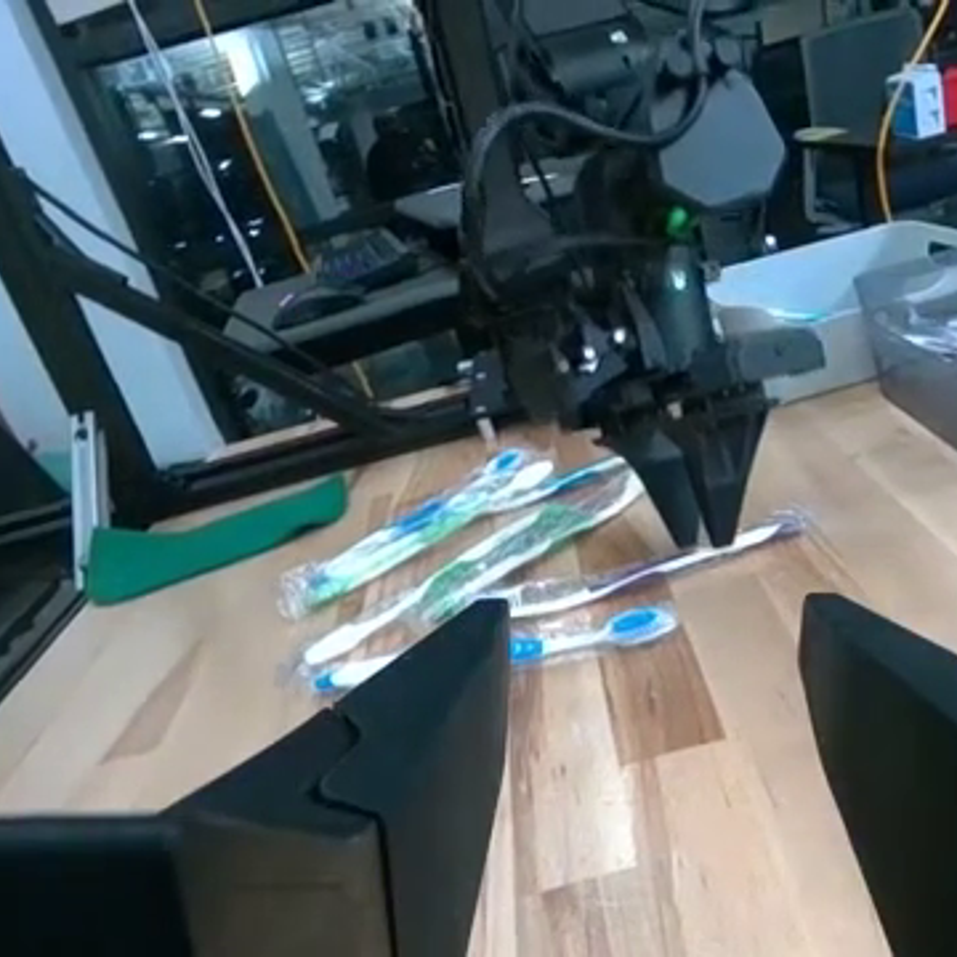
1. How big is the gap between the gripper tips and the toothbrush at pixel <551, 596> (metres)?
0.363
